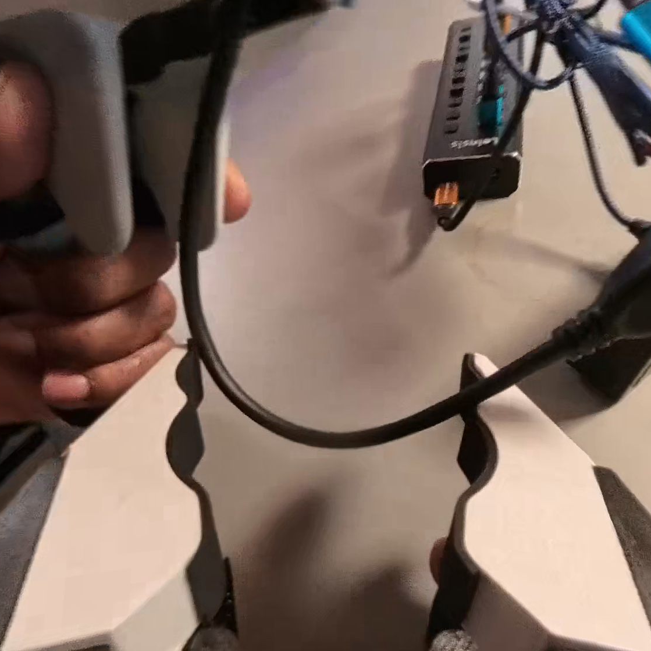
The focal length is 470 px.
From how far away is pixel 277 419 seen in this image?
0.12m

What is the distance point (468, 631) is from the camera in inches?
2.62

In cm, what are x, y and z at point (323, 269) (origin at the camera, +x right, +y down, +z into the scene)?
(0.0, -2.8, 26.4)

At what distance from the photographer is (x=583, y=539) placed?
0.232ft

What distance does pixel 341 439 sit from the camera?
12.0 cm

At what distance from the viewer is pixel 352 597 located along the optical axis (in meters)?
0.15

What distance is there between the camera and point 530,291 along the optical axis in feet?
0.72

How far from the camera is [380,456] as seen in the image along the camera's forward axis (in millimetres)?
182

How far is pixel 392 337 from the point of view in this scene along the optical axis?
22.1cm

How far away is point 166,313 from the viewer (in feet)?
0.55
